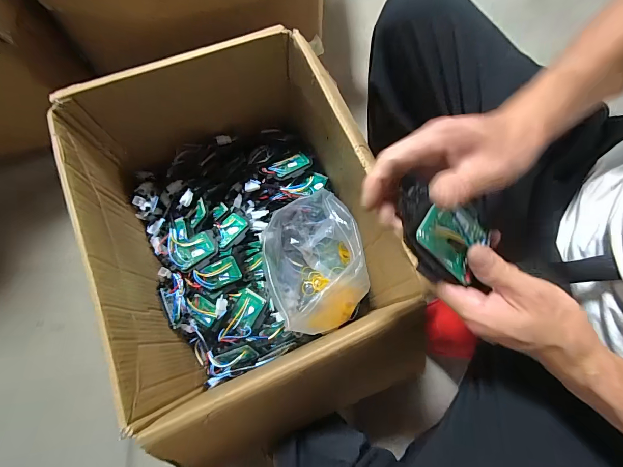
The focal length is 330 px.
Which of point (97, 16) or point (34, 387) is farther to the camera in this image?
point (34, 387)

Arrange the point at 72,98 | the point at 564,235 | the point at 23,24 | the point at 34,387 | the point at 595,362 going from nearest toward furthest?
the point at 595,362, the point at 564,235, the point at 72,98, the point at 23,24, the point at 34,387

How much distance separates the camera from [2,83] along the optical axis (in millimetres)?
919

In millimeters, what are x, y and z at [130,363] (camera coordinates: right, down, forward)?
(-242, 174, 441)

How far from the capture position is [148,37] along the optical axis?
2.357 ft

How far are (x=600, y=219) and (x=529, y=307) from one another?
0.168 meters

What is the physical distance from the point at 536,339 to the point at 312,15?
0.821 m

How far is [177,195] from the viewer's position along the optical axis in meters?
0.712

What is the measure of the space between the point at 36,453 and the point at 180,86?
34.10 inches

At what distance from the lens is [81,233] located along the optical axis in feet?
1.484

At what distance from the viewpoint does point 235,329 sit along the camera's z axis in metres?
0.655

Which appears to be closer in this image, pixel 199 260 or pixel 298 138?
pixel 199 260

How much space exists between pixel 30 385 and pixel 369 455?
0.867 meters

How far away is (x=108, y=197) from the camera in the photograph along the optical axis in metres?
0.584

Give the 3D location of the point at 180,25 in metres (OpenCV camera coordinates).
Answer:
(-0.279, -0.444, 0.704)

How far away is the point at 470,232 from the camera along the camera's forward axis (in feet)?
0.942

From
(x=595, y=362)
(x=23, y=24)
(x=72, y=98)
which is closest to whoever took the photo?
(x=595, y=362)

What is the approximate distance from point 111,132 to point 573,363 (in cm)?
71.6

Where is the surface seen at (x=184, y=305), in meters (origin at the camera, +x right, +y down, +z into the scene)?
(-0.261, 0.149, 0.676)

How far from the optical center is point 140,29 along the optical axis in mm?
693

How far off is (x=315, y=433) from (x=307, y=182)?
1.579ft

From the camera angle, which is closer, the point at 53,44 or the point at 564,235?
the point at 564,235

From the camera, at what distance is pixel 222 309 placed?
2.130 feet
